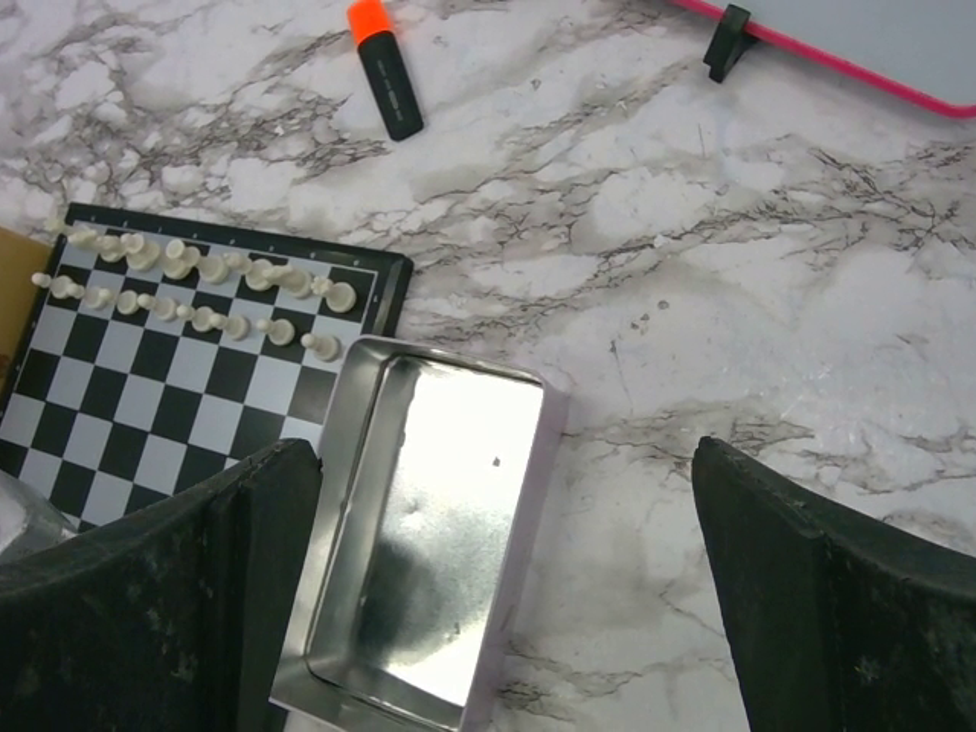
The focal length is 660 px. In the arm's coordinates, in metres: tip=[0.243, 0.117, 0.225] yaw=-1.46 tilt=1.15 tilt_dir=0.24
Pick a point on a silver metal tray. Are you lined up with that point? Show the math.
Silver metal tray: at (443, 427)
Spot straight below the gripper: (627, 507)
Gap right in the picture: about -0.101 m
Gap up in the picture: about 0.047 m
Picture right, in the arm's axes = (cos(yaw), sin(yaw)) = (cos(-1.46), sin(-1.46)) = (0.111, -0.994)
Picture up, in the arm's axes = (-sin(yaw), cos(yaw)) = (0.994, 0.111)
Move = gap right * picture right + gap up * picture up = -0.101 * (0.111, -0.994) + 0.047 * (0.994, 0.111) = (0.036, 0.106) m
Target = tip + move = (0.243, 0.117) + (0.036, 0.106) = (0.279, 0.223) m
Distance to move = sqrt(0.036^2 + 0.106^2) = 0.112 m
Lined up (within 0.02 m)? 0.112 >= 0.02, so no
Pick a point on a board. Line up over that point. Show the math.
Board: at (147, 400)
Spot straight below the gripper: (627, 507)
Gap right in the picture: about -0.299 m
Gap up in the picture: about 0.071 m
Picture right, in the arm's axes = (cos(yaw), sin(yaw)) = (cos(-1.46), sin(-1.46)) = (0.111, -0.994)
Picture up, in the arm's axes = (-sin(yaw), cos(yaw)) = (0.994, 0.111)
Move = gap right * picture right + gap up * picture up = -0.299 * (0.111, -0.994) + 0.071 * (0.994, 0.111) = (0.037, 0.305) m
Target = tip + move = (0.243, 0.117) + (0.037, 0.305) = (0.280, 0.422) m
Distance to move = sqrt(0.037^2 + 0.305^2) = 0.307 m
Lined up before the move (within 0.02 m)? 0.307 >= 0.02, so no
